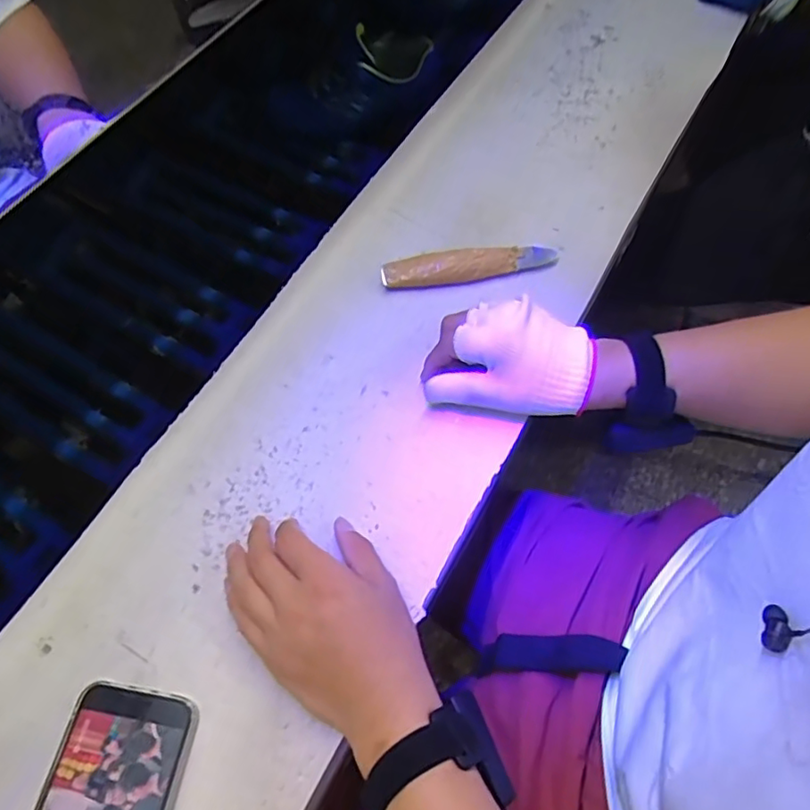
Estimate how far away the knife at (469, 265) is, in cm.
55.4
